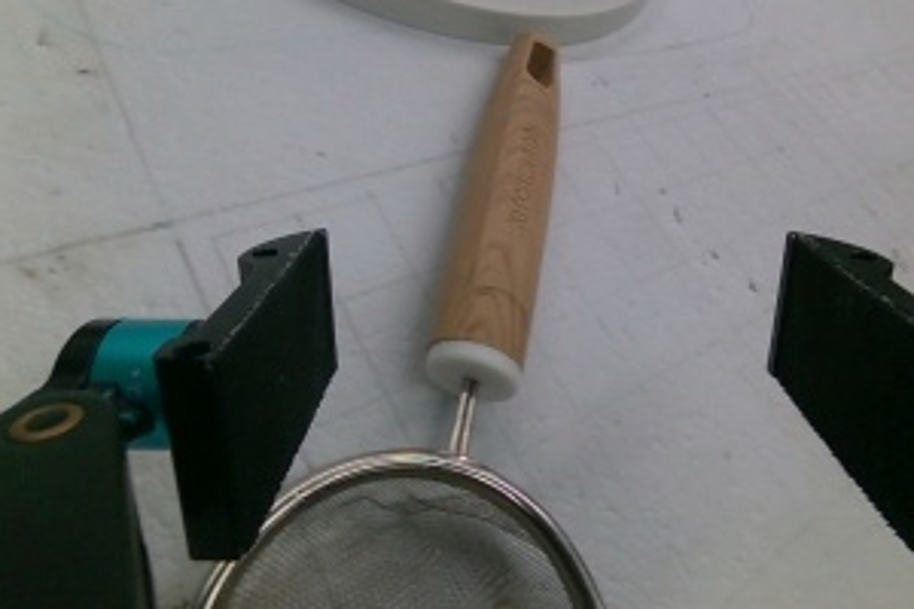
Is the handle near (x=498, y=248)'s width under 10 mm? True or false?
false
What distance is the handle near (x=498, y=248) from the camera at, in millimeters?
145
